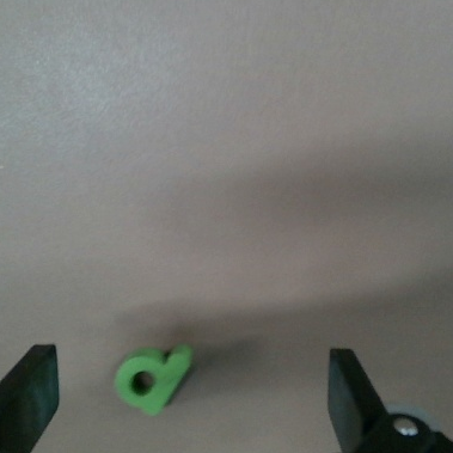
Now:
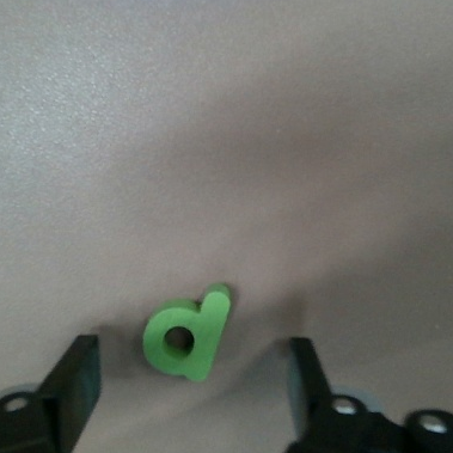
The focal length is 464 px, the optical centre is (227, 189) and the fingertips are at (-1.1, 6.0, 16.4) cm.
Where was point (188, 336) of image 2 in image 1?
[152, 380]
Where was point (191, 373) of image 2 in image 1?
[148, 407]
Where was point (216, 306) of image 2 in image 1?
[178, 364]
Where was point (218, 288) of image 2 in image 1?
[183, 349]
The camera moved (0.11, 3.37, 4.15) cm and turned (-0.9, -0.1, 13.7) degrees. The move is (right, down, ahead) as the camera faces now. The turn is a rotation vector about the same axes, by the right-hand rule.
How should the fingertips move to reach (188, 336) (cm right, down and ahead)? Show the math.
Same point in image 1: (152, 380)
Lens distortion: small
Corrected for the turn = (152, 380) rotated by (0.9, 0.1, -13.7) degrees = (199, 384)
Disparity in y = 384 − 336 = 48 px
Pixels from centre = 384 − 189 = 195 px
Depth = (focal length × move down − pixels from centre × move ahead) / disparity = (464 × 3.37 − 195 × 4.15) / 48 = (1563.68 − 809.25) / 48 = 754.43 / 48 = 15.7 cm
Right of the camera = (x − centre x) × depth / focal length = (188 − 227) × 15.7 / 464 = -1.3 cm
Down from the camera = (y − centre y) × depth / focal length = (336 − 189) × 15.7 / 464 = 5.0 cm
Offset = (right, down, depth) − fingertips = (-1.3, 5.0, 15.7) − (-1.1, 6.0, 16.4) = (-0.2, -1.0, -0.7) cm
Between the fingers? maybe
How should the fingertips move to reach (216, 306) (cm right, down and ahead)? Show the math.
Same point in image 1: (178, 364)
Lens distortion: small
Corrected for the turn = (178, 364) rotated by (0.9, 0.1, -13.7) degrees = (221, 362)
Disparity in y = 362 − 306 = 56 px
Pixels from centre = 362 − 189 = 173 px
Depth = (focal length × move down − pixels from centre × move ahead) / disparity = (464 × 3.37 − 173 × 4.15) / 56 = (1563.68 − 717.95) / 56 = 845.73 / 56 = 15.1 cm
Right of the camera = (x − centre x) × depth / focal length = (216 − 227) × 15.1 / 464 = -0.4 cm
Down from the camera = (y − centre y) × depth / focal length = (306 − 189) × 15.1 / 464 = 3.8 cm
Offset = (right, down, depth) − fingertips = (-0.4, 3.8, 15.1) − (-1.1, 6.0, 16.4) = (0.7, -2.2, -1.3) cm
Between the fingers? no
